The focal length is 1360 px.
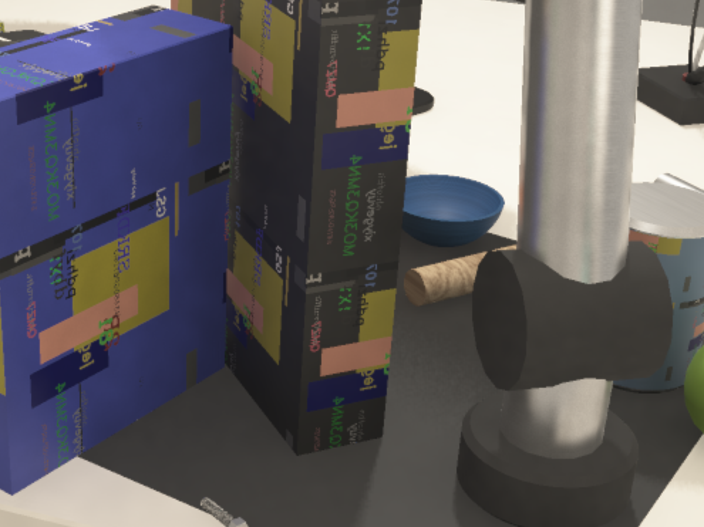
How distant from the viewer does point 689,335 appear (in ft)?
2.646

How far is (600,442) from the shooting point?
0.703 meters

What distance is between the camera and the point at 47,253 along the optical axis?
2.147 feet

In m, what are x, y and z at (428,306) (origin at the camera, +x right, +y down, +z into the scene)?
(0.051, 0.028, 0.906)

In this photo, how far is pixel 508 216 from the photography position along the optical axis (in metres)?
1.049

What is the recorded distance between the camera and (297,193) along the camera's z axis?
68.3 cm

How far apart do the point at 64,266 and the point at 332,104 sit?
0.505 ft

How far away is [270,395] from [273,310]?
0.054 m

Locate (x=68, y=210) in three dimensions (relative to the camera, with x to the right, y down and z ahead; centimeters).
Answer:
(-13.7, -2.6, 65.8)

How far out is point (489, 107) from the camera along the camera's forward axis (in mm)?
1274

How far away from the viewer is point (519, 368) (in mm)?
650

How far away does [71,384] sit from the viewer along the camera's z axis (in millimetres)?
699
